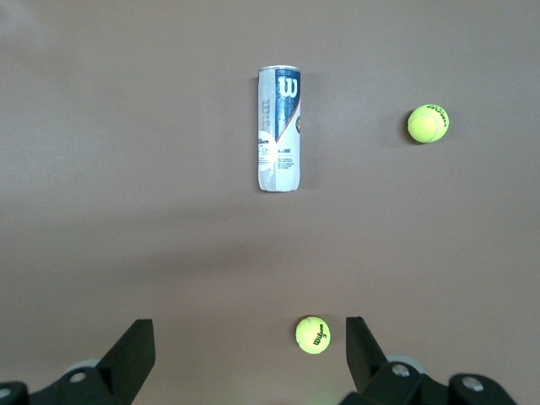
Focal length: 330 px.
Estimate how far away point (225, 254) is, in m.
0.663
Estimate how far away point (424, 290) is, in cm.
66.7
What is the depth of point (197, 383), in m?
0.709
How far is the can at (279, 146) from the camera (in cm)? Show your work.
Actual span: about 21.0 cm
Edge pixels: (279, 65), (279, 191)
Span in pixels = 191 - 65 = 126 px
Depth = focal length * actual span / span in pixels = 330 * 21.0 / 126 = 55.0 cm
